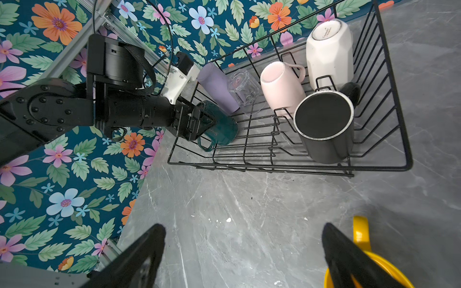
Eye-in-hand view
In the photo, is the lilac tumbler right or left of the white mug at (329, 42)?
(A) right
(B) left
B
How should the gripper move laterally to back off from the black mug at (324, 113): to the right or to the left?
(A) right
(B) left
B
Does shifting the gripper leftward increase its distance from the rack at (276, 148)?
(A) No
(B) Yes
B
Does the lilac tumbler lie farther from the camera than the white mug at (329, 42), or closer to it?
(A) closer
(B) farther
B
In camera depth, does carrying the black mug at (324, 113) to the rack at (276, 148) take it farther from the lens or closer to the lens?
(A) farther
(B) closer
A
